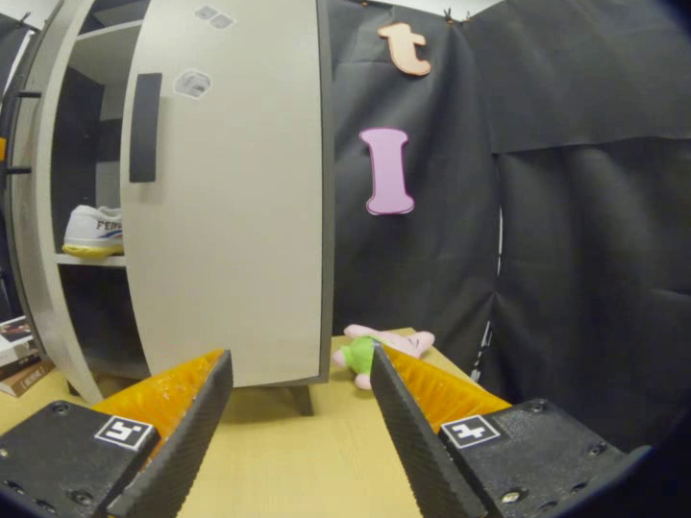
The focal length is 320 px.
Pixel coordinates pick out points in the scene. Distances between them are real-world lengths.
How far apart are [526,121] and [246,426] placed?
117.9 cm

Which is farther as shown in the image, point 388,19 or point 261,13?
point 388,19

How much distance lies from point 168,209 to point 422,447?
1.131 ft

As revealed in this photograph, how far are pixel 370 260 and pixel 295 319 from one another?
598 mm

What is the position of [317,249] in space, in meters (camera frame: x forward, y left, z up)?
(0.401, 0.036, 0.014)

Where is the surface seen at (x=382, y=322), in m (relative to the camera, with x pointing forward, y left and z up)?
(1.046, -0.131, -0.249)

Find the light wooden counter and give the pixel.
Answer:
[292, 477]

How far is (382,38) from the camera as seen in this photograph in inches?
32.96

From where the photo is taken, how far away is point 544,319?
2.927ft

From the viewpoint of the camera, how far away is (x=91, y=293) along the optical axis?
0.497 metres

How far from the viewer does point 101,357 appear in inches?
14.87

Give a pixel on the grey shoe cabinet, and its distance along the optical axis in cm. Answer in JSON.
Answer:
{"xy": [229, 169], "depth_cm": 32.6}

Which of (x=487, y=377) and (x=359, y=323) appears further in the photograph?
(x=487, y=377)

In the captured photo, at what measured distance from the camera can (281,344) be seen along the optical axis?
0.407m

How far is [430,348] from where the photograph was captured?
0.844 metres

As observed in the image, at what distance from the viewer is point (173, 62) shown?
25.9 centimetres

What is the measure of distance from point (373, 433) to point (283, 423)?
0.152m

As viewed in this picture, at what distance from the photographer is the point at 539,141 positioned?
2.544 feet

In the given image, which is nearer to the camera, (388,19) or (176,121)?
(176,121)

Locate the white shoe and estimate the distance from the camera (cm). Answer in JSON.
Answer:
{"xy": [93, 229], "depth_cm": 30.0}
